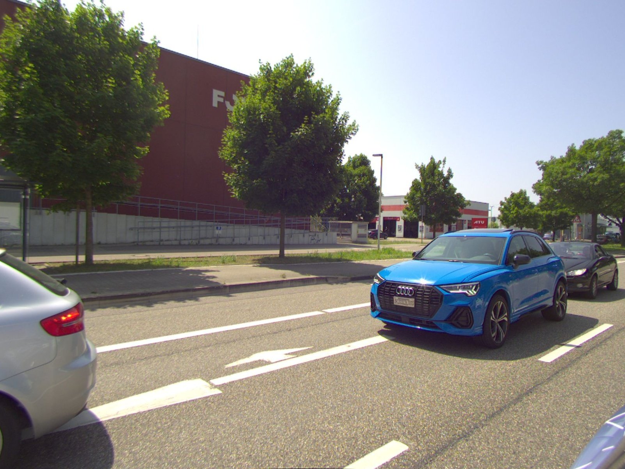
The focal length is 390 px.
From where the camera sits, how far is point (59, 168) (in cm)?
1023

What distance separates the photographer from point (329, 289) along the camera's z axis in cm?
1053

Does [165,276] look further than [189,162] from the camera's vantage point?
No

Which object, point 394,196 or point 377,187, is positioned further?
point 394,196

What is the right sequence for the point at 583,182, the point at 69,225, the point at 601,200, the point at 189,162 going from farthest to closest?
the point at 601,200 > the point at 583,182 > the point at 189,162 > the point at 69,225

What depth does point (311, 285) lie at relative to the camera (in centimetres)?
1128

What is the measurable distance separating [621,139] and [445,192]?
15058 mm

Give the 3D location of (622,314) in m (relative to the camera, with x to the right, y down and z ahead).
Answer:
(5.95, 1.46, 7.55)

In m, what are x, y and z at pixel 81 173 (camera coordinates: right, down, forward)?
(-6.44, -1.63, 10.68)

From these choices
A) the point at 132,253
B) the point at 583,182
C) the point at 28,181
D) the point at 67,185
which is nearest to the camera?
the point at 28,181

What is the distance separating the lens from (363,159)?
4246 centimetres

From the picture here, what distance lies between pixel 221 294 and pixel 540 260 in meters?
6.75

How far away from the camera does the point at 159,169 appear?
24.7 metres

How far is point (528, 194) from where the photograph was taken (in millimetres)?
54782

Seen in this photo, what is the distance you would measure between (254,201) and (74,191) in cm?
629

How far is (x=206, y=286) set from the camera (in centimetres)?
948

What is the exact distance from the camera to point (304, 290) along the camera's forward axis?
1040 centimetres

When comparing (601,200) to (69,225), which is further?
(601,200)

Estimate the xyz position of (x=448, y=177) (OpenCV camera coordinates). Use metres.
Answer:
(13.46, -5.45, 38.63)

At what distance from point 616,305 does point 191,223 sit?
70.6 ft

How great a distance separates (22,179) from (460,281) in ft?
36.1

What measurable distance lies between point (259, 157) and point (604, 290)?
1207 cm

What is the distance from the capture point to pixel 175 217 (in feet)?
83.4
